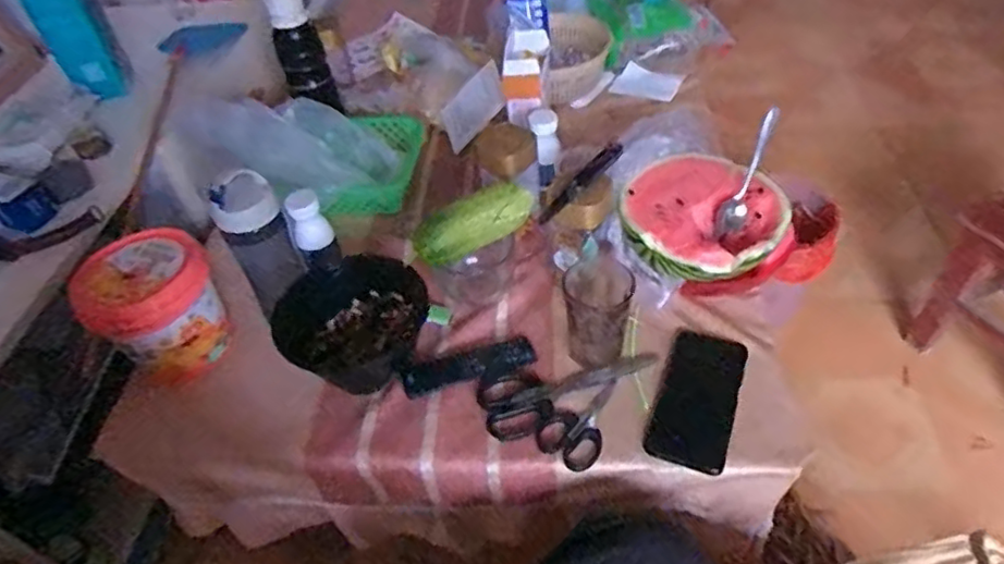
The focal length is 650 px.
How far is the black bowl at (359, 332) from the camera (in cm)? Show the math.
Edges: (285, 292), (411, 354)
True span ≈ 15.9 cm
Span in pixels = sqrt((411 - 285)^2 + (354 - 292)^2) = 140 px
Distance from the camera = focal length * true span / span in pixels = 650 * 15.9 / 140 = 73.8 cm
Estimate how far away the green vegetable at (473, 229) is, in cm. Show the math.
Edges: (415, 251), (531, 193)
True span ≈ 14.6 cm
Span in pixels = sqrt((531 - 415)^2 + (251 - 193)^2) = 130 px
Distance from the camera = focal length * true span / span in pixels = 650 * 14.6 / 130 = 73.0 cm
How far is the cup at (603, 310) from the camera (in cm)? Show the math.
Edges: (595, 255), (607, 364)
True span ≈ 11.9 cm
Span in pixels = sqrt((607 - 595)^2 + (364 - 255)^2) = 110 px
Distance from the camera = focal length * true span / span in pixels = 650 * 11.9 / 110 = 70.3 cm
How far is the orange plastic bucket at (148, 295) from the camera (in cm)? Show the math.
Edges: (71, 304), (224, 304)
True span ≈ 17.7 cm
Span in pixels = 224 - 71 = 153 px
Distance from the camera = focal length * true span / span in pixels = 650 * 17.7 / 153 = 75.2 cm
